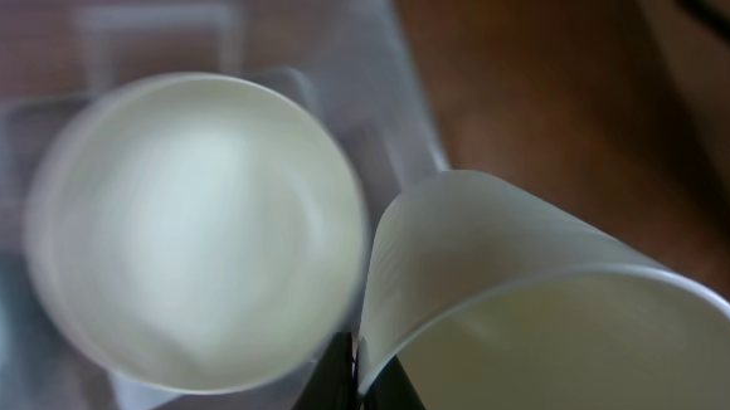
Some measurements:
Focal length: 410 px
Input: From this vantage point, how far off is the pale translucent cup seen at [550, 320]? Tell me briefly.
Output: 5.6 inches.
Input: Pixel [81, 166] is how far from the camera? Tell me briefly.
Output: Close to 9.3 inches.
Input: From the camera, how far is the cream bowl seen at [198, 232]? Tell me briefly.
Output: Roughly 11.9 inches from the viewpoint.
Input: Find the depth of pixel [249, 271]. Tell me briefly.
Output: 12.3 inches.
Input: Pixel [680, 164] — depth? Tell me briefly.
Output: It's roughly 24.7 inches from the lens.
Input: which one closer to camera, pixel [115, 347] or pixel [647, 132]? Tell me briefly.
Output: It's pixel [115, 347].
